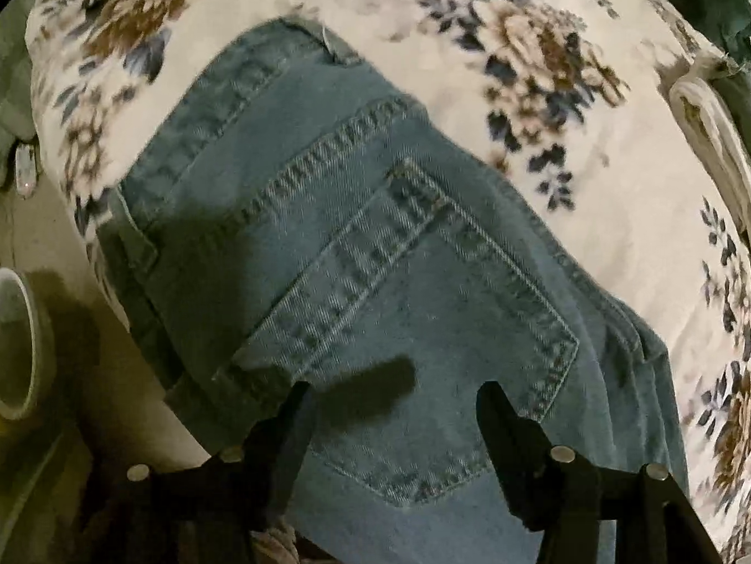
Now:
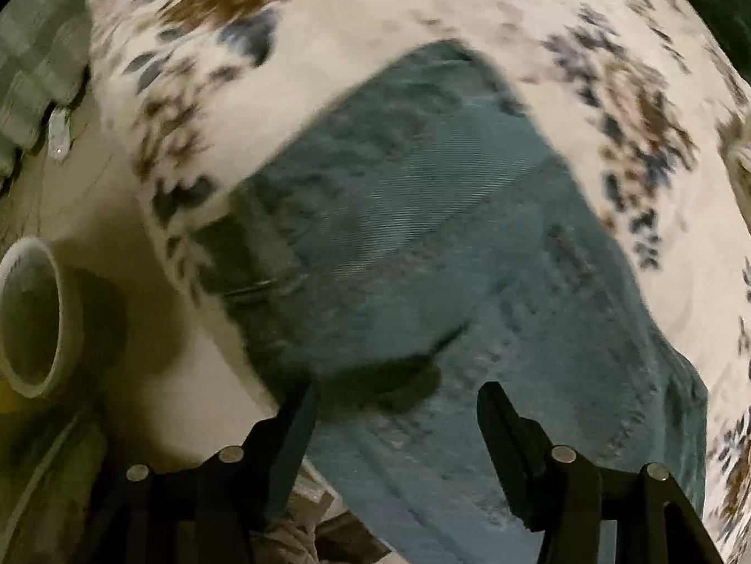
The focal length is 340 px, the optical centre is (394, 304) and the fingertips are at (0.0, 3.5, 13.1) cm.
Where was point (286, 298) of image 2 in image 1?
[146, 277]
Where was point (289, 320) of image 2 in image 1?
[151, 296]
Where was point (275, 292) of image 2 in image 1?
[139, 274]
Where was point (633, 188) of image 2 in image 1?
[530, 125]
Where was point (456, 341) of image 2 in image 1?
[289, 298]
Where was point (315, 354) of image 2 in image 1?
[172, 325]
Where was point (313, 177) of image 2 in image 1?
[161, 167]
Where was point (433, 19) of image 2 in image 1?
[299, 3]
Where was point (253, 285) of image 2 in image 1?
[126, 270]
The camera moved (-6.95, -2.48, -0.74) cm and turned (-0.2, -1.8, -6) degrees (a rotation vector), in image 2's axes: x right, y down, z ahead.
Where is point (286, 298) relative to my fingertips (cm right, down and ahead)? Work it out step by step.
Match in image 1: (146, 277)
Lens distortion: too large to triangulate
Depth ≈ 15.2 cm
Right of the camera ≈ -5.0 cm
Down from the camera ≈ -0.3 cm
Offset = (right, down, depth) - fingertips = (-5.0, -0.3, 15.2) - (0.0, 3.5, 13.1) = (-5.0, -3.8, 2.1) cm
Between the fingers? no
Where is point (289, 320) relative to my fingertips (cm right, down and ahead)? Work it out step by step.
Match in image 1: (151, 296)
Lens distortion: too large to triangulate
Depth ≈ 15.3 cm
Right of the camera ≈ -4.9 cm
Down from the camera ≈ 0.8 cm
Offset = (right, down, depth) - fingertips = (-4.9, 0.8, 15.3) - (0.0, 3.5, 13.1) = (-4.9, -2.7, 2.2) cm
Between the fingers? no
